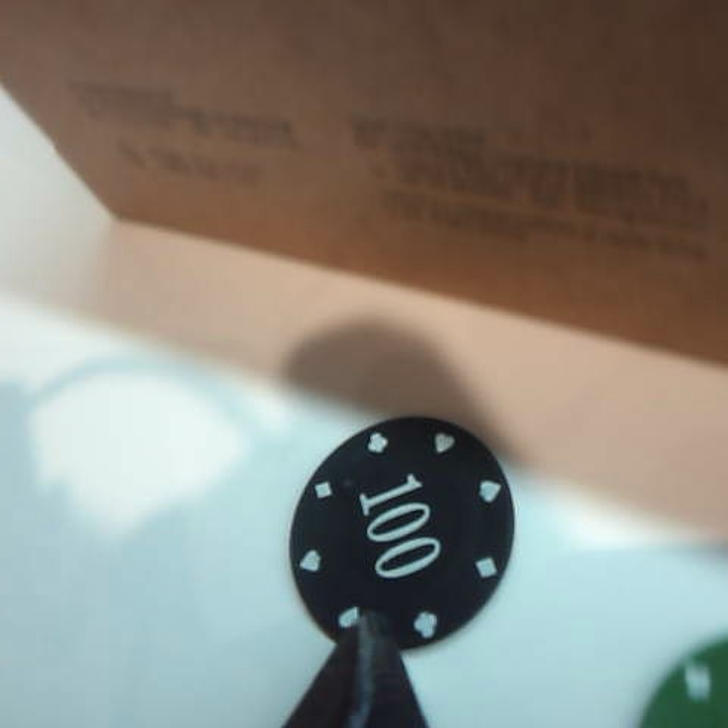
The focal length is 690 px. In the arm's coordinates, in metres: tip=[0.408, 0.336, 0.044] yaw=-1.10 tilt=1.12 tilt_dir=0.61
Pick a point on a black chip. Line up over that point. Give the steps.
Black chip: pixel (402, 531)
Going straight down, the gripper lands at: (393, 643)
Gap right in the picture ≈ 0.001 m
Gap up in the picture ≈ 0.017 m
Picture right, in the arm's axes = (cos(yaw), sin(yaw)) = (cos(-1.10), sin(-1.10)) = (0.454, -0.891)
Picture up, in the arm's axes = (-sin(yaw), cos(yaw)) = (0.891, 0.454)
Move = gap right × picture right + gap up × picture up = 0.001 × (0.454, -0.891) + 0.017 × (0.891, 0.454) = (0.016, 0.007) m
Goal = tip + move = (0.408, 0.336) + (0.016, 0.007) = (0.424, 0.343) m
Length of the move = √(0.016² + 0.007²) = 0.017 m
Already lined up (within 0.02 m)? 0.017 < 0.02, so yes
